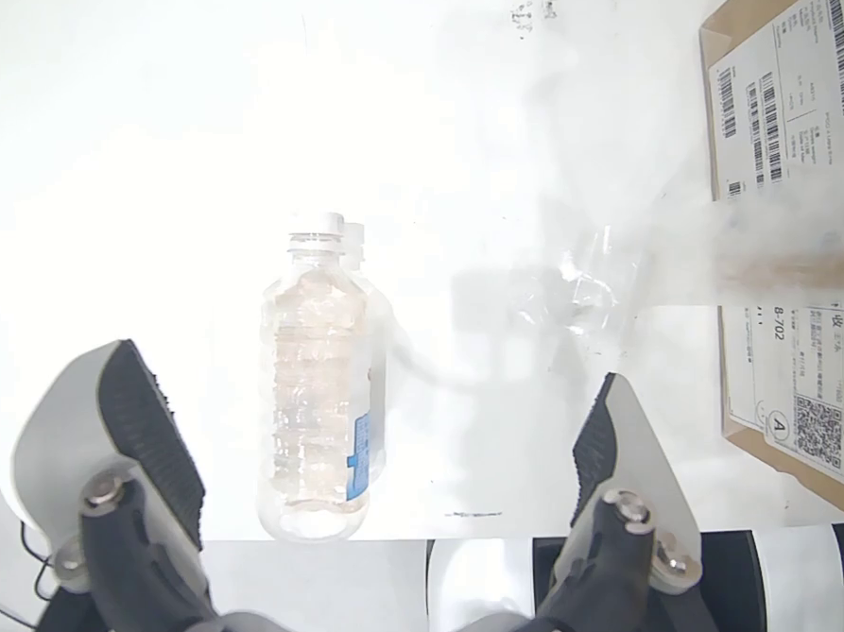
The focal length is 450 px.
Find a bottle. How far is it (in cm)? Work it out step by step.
Position in the image: (312, 318)
Edges: (313, 540), (317, 216)
Span in pixels = sqrt((317 - 313)^2 + (540 - 216)^2) = 324 px
True span ≈ 17.4 cm
Depth = focal length * true span / span in pixels = 450 * 17.4 / 324 = 24.2 cm
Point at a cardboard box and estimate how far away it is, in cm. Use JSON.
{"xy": [807, 79], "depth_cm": 16.4}
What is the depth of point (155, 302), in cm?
30.0
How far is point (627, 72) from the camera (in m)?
0.242
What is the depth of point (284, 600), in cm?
107.7
